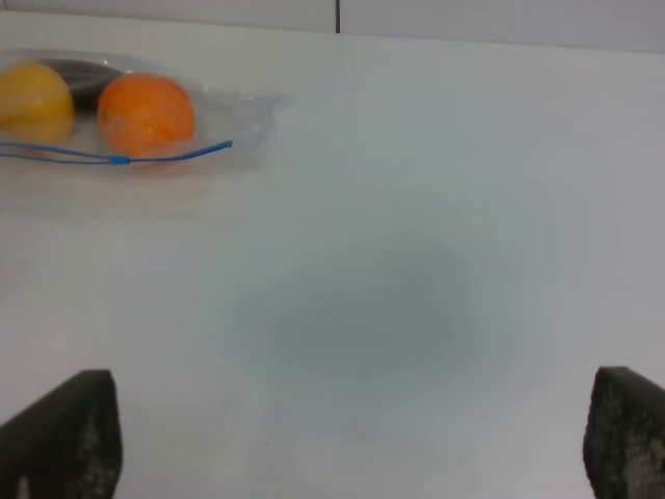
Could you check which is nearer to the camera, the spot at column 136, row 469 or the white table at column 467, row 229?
The spot at column 136, row 469

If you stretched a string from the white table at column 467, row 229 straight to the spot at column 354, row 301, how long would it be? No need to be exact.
117 mm

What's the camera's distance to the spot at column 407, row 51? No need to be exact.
674 mm

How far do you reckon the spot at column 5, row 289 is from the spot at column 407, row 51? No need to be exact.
449 mm

